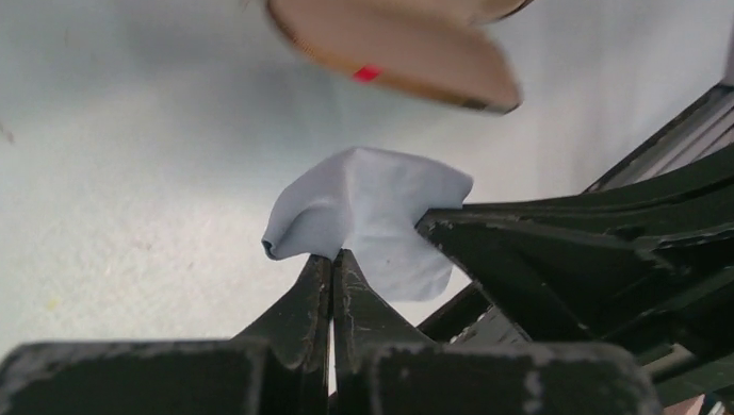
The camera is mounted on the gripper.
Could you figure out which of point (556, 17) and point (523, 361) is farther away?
Point (556, 17).
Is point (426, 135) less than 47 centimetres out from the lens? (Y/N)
Y.
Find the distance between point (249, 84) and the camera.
20.6 centimetres.
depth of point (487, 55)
25.7 centimetres.
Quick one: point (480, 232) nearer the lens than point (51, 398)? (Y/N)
N.
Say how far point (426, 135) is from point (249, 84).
12.2 centimetres.
